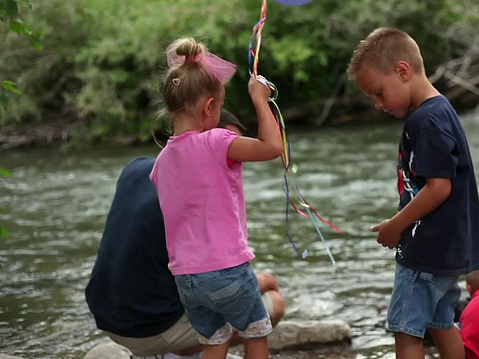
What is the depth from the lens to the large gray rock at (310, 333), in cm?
833.6
